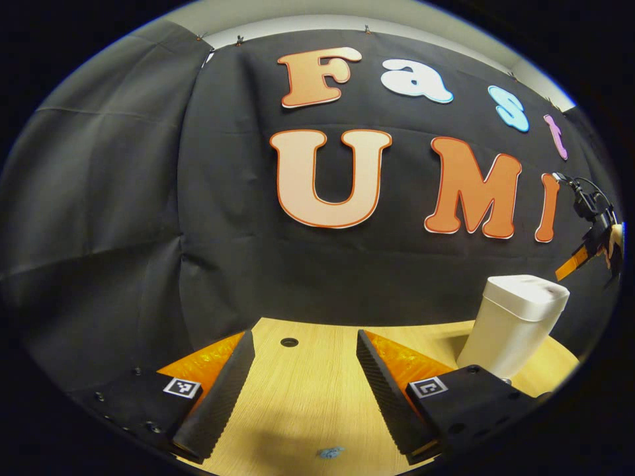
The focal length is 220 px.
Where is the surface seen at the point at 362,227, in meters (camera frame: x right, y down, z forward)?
(0.124, -0.034, 0.569)

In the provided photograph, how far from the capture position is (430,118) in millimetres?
464

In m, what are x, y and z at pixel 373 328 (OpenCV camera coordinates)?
(0.189, 0.336, 0.626)

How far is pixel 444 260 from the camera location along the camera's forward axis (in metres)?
0.56

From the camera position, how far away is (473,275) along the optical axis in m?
0.55

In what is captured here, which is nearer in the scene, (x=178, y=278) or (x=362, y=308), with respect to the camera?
(x=178, y=278)

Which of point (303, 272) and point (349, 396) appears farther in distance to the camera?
point (303, 272)

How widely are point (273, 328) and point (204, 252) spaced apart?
0.35 metres

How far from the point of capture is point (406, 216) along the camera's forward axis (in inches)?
21.66

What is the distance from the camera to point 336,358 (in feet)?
1.52

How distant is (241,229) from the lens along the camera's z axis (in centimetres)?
59.8

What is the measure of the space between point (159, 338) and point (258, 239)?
0.46 metres

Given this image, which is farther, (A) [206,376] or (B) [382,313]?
(B) [382,313]

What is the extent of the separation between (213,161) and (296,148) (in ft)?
0.82

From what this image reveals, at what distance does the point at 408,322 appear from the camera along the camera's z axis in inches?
24.20

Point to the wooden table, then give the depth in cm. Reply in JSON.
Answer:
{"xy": [305, 396], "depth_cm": 31.8}

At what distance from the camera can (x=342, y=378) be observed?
381mm

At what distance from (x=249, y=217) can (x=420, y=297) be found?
1.975 ft
